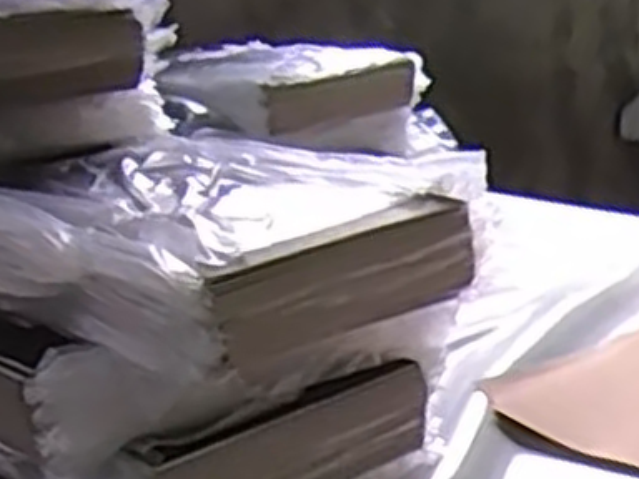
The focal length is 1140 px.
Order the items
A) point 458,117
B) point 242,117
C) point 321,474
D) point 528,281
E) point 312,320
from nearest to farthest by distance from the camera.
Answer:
point 312,320 → point 321,474 → point 242,117 → point 528,281 → point 458,117

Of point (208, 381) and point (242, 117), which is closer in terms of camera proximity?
point (208, 381)

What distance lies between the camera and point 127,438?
0.702m

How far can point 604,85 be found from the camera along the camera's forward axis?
109.02 inches

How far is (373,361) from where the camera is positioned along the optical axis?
82.2 centimetres

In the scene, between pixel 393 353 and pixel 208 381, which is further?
pixel 393 353

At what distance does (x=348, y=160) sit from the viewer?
889mm

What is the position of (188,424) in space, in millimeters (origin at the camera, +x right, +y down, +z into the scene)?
(-84, 119, 722)

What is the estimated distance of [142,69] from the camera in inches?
41.16

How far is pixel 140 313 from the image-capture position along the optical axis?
0.693 m

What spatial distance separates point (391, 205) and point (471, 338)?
0.403 m

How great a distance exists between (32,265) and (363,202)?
23.6 centimetres

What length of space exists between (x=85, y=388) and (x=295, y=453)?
171mm

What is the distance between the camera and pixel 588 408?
3.481ft

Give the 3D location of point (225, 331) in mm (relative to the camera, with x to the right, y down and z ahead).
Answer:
(-55, 54, 664)

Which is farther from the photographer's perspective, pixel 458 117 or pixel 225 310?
pixel 458 117

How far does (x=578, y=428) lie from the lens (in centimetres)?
102.7

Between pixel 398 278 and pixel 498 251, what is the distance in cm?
83.9

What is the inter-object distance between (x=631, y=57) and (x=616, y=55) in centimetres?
4.6

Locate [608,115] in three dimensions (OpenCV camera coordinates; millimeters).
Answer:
(688, -294, 2799)

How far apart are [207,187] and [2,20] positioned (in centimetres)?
25.8

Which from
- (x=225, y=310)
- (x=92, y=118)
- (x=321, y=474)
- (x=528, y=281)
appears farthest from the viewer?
(x=528, y=281)

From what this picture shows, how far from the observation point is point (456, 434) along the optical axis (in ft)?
3.352
